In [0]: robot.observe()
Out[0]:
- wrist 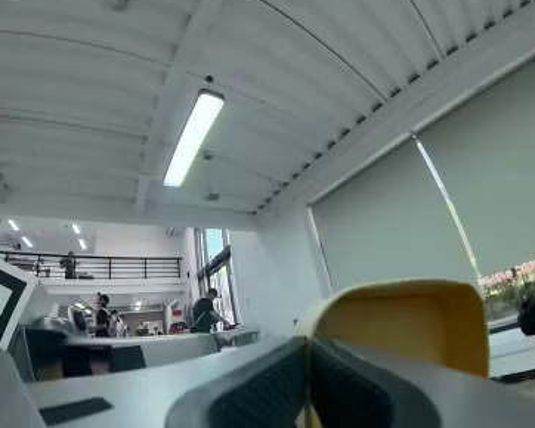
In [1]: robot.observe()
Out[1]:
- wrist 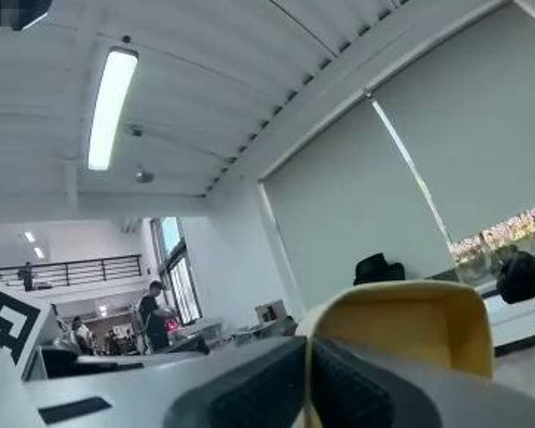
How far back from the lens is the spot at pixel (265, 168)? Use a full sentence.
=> The distance between the lens and the spot at pixel (265, 168) is 9.2 ft.
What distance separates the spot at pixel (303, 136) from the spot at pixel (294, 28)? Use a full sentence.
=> The straight-line distance between the spot at pixel (303, 136) and the spot at pixel (294, 28) is 3.6 ft.
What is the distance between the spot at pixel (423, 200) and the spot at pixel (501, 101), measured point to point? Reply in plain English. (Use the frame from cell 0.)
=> Straight-line distance, the spot at pixel (423, 200) to the spot at pixel (501, 101): 4.2 ft.
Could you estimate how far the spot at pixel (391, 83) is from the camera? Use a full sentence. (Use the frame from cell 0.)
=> The estimated depth of the spot at pixel (391, 83) from the camera is 6.0 ft.
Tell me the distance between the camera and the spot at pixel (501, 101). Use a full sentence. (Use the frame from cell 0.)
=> Looking through the camera, the spot at pixel (501, 101) is about 4.1 ft away.
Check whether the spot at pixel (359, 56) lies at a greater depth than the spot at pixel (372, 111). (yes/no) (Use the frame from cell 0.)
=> No.
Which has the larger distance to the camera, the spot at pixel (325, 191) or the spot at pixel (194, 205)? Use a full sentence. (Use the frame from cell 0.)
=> When the spot at pixel (325, 191) and the spot at pixel (194, 205) are compared by camera distance, the farther is the spot at pixel (194, 205).
